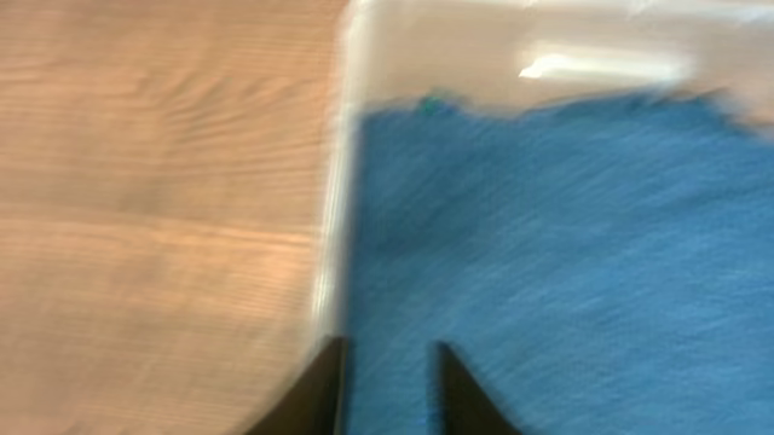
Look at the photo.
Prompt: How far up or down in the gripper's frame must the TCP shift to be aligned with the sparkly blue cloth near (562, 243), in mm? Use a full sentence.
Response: In the gripper frame, the vertical correction needed to align with the sparkly blue cloth near (562, 243) is 59 mm down.

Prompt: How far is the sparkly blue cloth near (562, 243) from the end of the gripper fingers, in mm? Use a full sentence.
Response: The straight-line distance between the gripper tips and the sparkly blue cloth is 206 mm.

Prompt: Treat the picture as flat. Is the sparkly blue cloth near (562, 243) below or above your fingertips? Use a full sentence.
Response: The sparkly blue cloth near (562, 243) appears above the fingertips in the picture.

